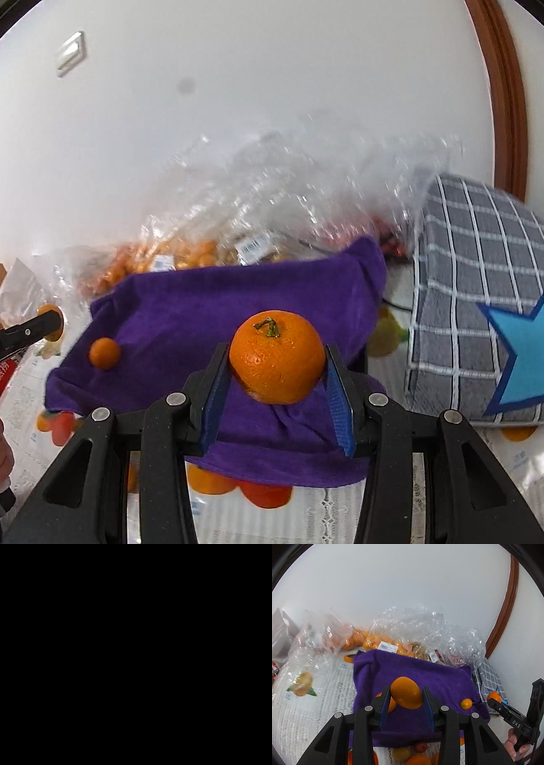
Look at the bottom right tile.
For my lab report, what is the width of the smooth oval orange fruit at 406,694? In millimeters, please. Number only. 31
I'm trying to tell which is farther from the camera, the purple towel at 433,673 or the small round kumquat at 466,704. purple towel
